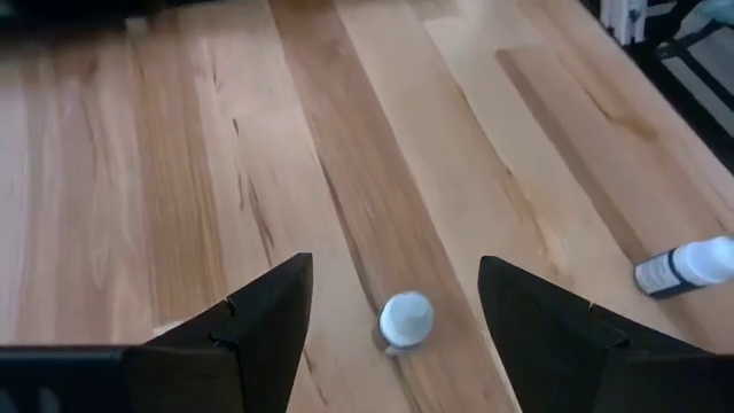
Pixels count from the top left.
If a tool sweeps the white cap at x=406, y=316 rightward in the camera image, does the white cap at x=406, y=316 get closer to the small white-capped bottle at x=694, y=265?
yes
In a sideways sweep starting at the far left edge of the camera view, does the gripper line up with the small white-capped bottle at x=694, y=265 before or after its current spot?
after
